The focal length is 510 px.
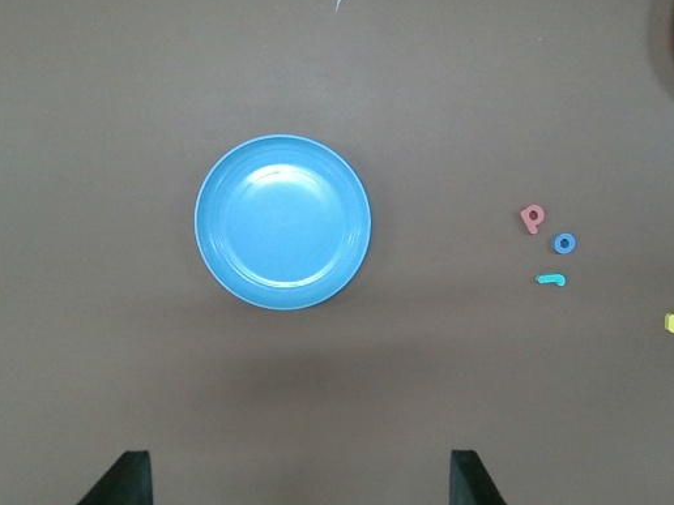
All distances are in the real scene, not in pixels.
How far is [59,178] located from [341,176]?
0.324 metres

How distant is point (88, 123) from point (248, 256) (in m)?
0.234

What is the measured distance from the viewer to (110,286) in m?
0.598

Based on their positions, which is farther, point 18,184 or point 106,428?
point 106,428

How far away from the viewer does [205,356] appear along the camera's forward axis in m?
0.612

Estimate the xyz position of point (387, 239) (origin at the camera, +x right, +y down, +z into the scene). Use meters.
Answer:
(0.059, -0.015, 0.600)

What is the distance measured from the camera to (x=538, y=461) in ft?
2.106

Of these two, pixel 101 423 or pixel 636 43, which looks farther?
pixel 101 423

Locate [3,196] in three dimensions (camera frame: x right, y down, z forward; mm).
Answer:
(-386, -65, 581)

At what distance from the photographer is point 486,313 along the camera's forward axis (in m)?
0.615

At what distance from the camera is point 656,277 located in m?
0.614

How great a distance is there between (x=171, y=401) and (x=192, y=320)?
0.108m

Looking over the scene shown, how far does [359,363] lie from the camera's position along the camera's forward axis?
0.619 m

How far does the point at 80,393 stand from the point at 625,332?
2.228 feet

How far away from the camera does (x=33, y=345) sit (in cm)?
60.5

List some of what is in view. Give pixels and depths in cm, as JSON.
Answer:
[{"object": "blue plate", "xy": [281, 223], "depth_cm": 59.0}]

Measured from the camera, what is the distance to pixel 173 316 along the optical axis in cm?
60.5

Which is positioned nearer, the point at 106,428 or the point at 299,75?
the point at 299,75
